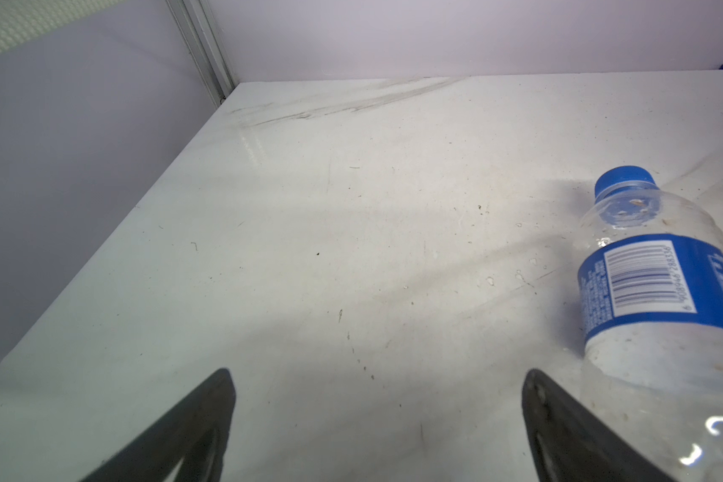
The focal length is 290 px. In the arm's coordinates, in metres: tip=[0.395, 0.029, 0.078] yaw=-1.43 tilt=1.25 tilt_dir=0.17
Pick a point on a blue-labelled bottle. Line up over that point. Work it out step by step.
Blue-labelled bottle: pixel (685, 382)
Going straight down, the gripper lands at: (389, 432)
Error right in the image: about 0.102 m
Error up in the image: about 0.001 m
Image right, in the arm's axes = (cos(yaw), sin(yaw)) = (cos(-1.43), sin(-1.43)) = (0.140, -0.990)
Image up, in the arm's axes = (-sin(yaw), cos(yaw)) = (0.990, 0.140)
Move = error right * image right + error up * image up = 0.102 * (0.140, -0.990) + 0.001 * (0.990, 0.140) = (0.015, -0.101) m
New position = tip + move = (0.395, 0.029) + (0.015, -0.101) = (0.410, -0.072) m
Distance to move = sqrt(0.015^2 + (-0.101)^2) = 0.102 m
Lined up already (within 0.02 m)? 0.102 >= 0.02, so no
